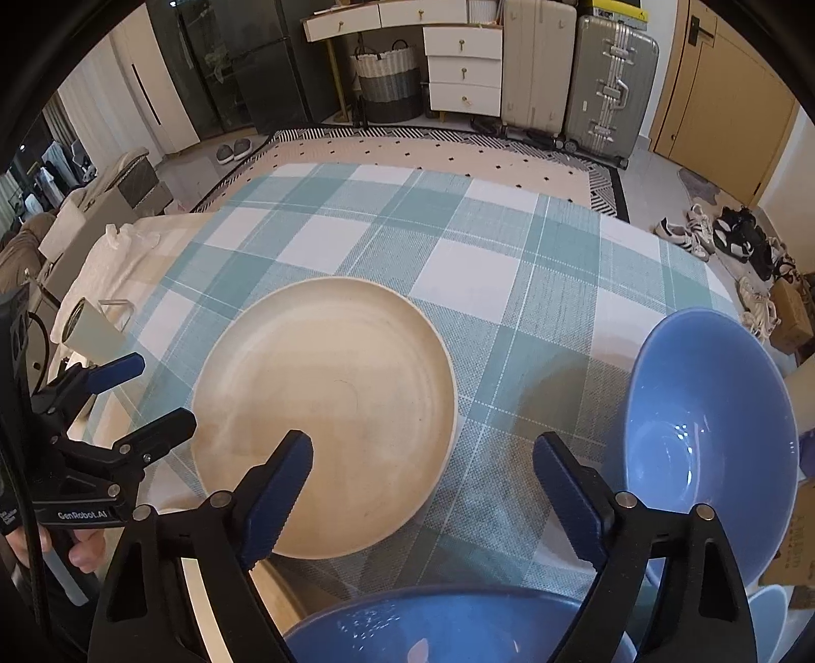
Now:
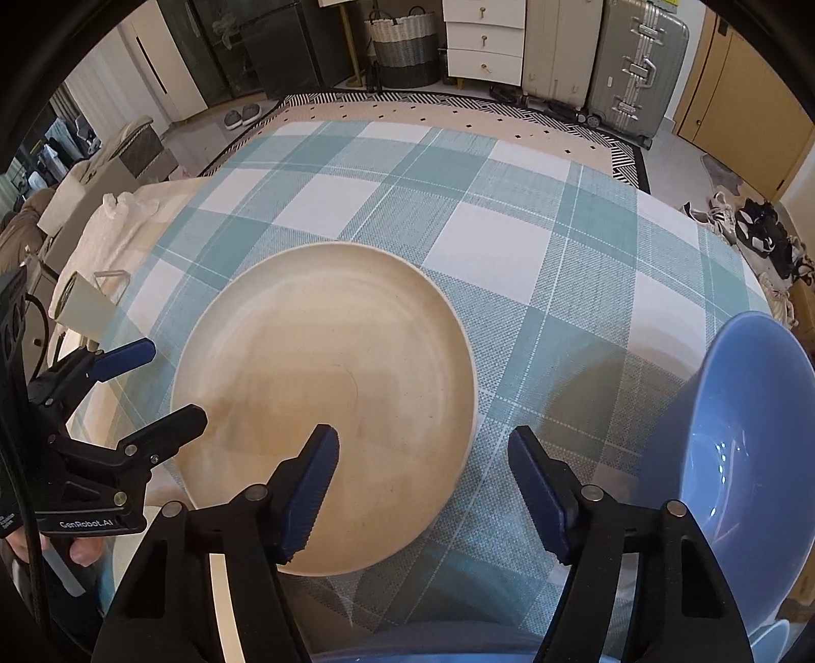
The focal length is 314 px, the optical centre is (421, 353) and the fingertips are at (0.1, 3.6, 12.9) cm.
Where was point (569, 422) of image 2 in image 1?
[539, 419]
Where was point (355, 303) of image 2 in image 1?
[352, 329]
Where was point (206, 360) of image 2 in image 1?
[219, 380]
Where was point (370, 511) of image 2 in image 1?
[368, 502]
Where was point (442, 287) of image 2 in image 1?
[427, 313]
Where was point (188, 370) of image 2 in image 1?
[205, 389]
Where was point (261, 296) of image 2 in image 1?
[269, 325]
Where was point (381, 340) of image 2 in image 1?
[375, 359]
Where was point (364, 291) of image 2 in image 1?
[359, 319]
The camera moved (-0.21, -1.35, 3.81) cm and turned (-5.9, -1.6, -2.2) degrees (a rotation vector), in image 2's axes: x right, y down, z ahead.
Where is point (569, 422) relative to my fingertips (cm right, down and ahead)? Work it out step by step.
Match in image 1: (539, 419)
Lens distortion: noticeable, but triangulation still works here
With the camera's turn undone = (539, 419) rotated by (5.9, 1.6, 2.2) degrees = (545, 391)
Disparity in y = 391 − 422 = -31 px
Pixels from centre = 391 − 353 = 38 px
Depth = (focal length × move down − pixels from centre × move ahead) / disparity = (314 × (-1.35) − 38 × 3.81) / (-31) = (-423.9 − 144.78) / (-31) = -568.68 / (-31) = 18.3 cm
Right of the camera ≈ 9.4 cm
Down from the camera ≈ 4.4 cm
Offset = (right, down, depth) − fingertips = (9.4, 4.4, 18.3) − (0.1, 3.6, 12.9) = (9.3, 0.8, 5.4) cm
Between the fingers? no
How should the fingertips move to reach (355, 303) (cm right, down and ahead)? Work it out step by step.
Match in image 1: (352, 329)
Lens distortion: small
With the camera's turn undone = (352, 329) rotated by (5.9, 1.6, 2.2) degrees = (362, 294)
Disparity in y = 294 − 303 = -9 px, too small to triangulate
Depth by eye ≈ 21.0 cm
Right of the camera ≈ -4.6 cm
Down from the camera ≈ -3.4 cm
Offset = (right, down, depth) − fingertips = (-4.6, -3.4, 21.0) − (0.1, 3.6, 12.9) = (-4.7, -7.0, 8.1) cm
Between the fingers? no
